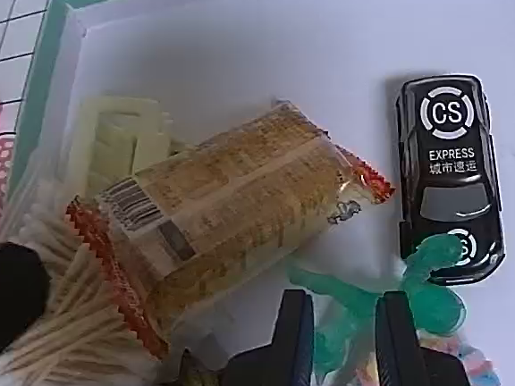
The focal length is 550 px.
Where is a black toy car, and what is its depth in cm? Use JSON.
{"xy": [450, 176], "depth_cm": 16.8}
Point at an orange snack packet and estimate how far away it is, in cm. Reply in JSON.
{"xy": [231, 212], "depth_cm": 15.9}
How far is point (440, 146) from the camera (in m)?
0.172
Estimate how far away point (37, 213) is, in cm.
16.2
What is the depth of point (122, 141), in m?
0.193
